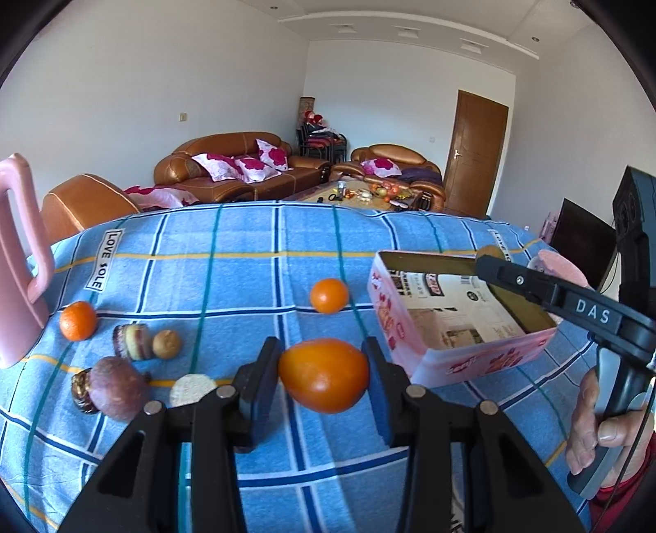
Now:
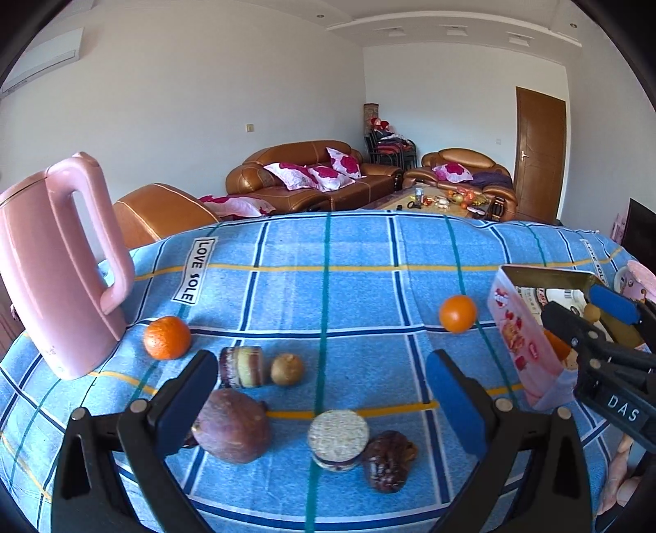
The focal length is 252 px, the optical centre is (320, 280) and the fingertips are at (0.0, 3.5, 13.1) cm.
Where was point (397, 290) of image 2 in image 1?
[274, 274]
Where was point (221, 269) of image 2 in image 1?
[124, 258]
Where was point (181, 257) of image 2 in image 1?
[94, 248]
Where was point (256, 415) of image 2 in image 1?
[131, 376]
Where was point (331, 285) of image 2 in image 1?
[214, 271]
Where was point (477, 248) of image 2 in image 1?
[362, 235]
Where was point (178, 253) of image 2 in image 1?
[91, 244]
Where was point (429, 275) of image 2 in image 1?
[308, 260]
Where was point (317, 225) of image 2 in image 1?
[208, 216]
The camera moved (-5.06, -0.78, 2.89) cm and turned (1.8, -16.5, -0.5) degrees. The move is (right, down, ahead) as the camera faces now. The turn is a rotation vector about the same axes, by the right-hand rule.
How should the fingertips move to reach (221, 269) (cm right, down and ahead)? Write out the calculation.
In image 1: (124, 258)
Lens distortion: too large to triangulate
Depth ~ 27.2 cm
Right of the camera ~ -11.4 cm
Down from the camera ~ -1.3 cm
From the fingertips = (right, down, depth) - fingertips = (-11.4, -1.3, 27.2) - (0.0, 3.5, 13.1) = (-11.4, -4.8, 14.1) cm
Between the fingers? no
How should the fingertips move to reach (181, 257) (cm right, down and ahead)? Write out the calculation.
In image 1: (94, 248)
Lens distortion: too large to triangulate
Depth ~ 28.7 cm
Right of the camera ~ -17.9 cm
Down from the camera ~ -2.9 cm
From the fingertips = (right, down, depth) - fingertips = (-17.9, -2.9, 28.7) - (0.0, 3.5, 13.1) = (-17.9, -6.4, 15.6) cm
Between the fingers? no
